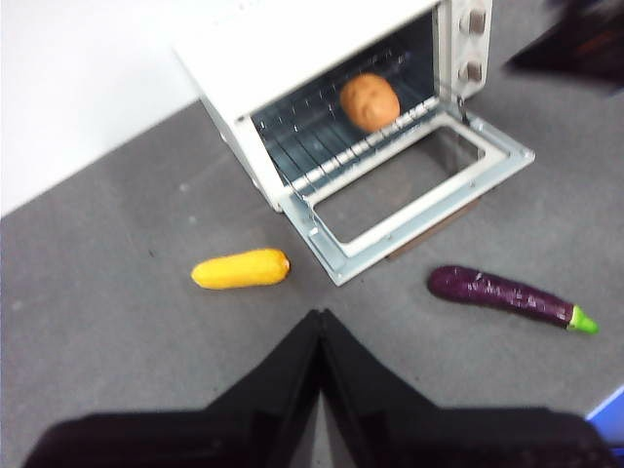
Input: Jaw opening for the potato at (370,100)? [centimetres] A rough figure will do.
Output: ~7 centimetres.
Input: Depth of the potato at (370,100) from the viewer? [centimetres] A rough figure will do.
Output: ~58 centimetres.
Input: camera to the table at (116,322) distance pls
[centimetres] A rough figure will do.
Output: ~61 centimetres.
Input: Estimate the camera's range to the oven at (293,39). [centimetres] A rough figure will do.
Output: ~51 centimetres.
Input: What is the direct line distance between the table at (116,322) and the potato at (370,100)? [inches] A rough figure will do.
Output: ~18 inches.
